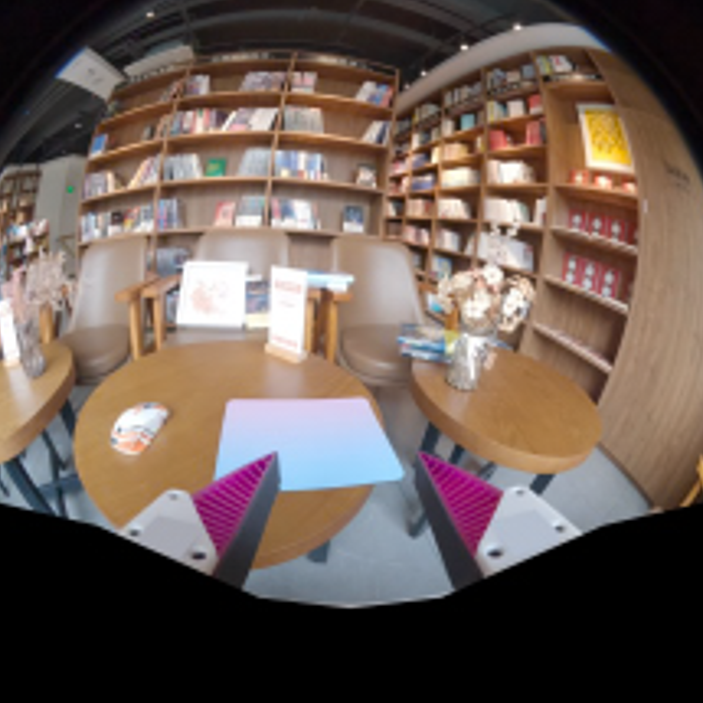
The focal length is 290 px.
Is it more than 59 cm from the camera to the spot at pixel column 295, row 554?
no

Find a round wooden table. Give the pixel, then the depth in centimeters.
column 181, row 403, 44.7 cm

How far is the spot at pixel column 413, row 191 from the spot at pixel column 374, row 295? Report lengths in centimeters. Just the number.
266.9

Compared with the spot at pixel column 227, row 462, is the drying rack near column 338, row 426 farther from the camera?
not found

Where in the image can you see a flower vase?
column 482, row 308

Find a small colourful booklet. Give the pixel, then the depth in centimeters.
column 138, row 426, 32.6 cm

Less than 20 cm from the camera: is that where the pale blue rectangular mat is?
no

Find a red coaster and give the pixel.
not in this picture

